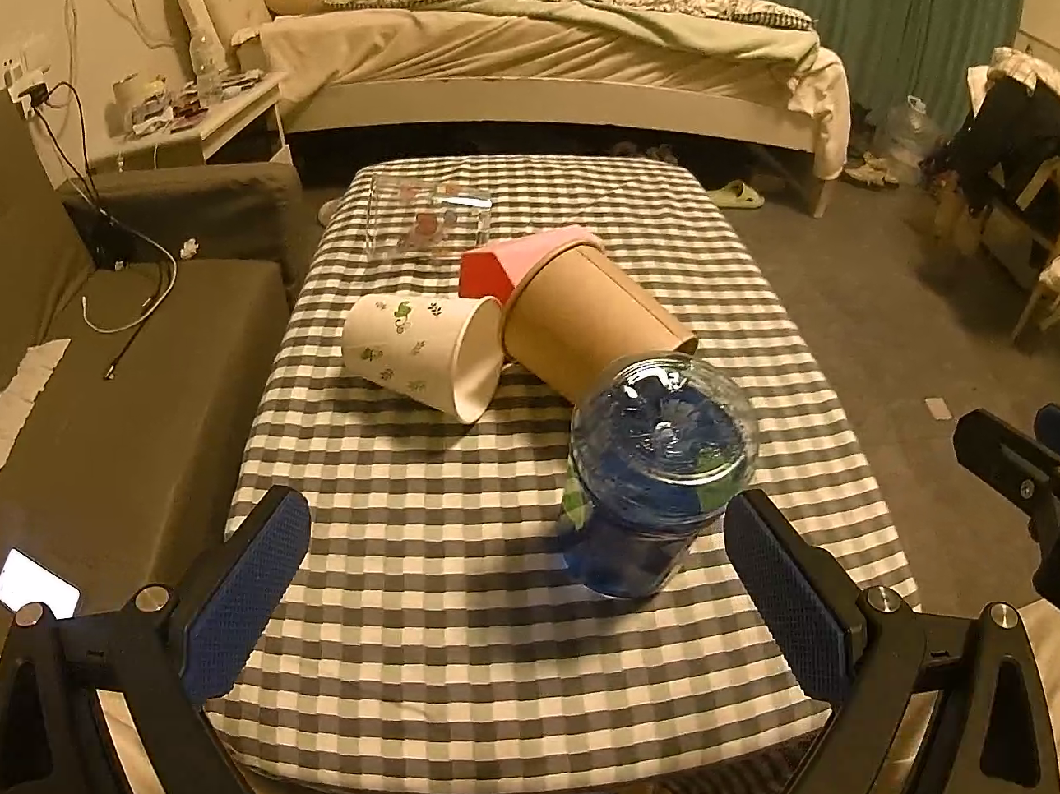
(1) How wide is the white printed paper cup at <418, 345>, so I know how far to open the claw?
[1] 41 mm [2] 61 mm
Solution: [2] 61 mm
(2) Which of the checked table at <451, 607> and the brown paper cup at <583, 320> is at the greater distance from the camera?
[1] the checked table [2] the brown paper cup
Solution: [2] the brown paper cup
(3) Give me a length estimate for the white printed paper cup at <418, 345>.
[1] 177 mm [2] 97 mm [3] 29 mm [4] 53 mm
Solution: [2] 97 mm
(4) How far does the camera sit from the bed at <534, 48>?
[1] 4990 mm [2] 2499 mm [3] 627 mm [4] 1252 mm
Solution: [4] 1252 mm
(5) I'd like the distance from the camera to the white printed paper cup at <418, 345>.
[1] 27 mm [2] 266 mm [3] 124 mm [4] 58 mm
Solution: [2] 266 mm
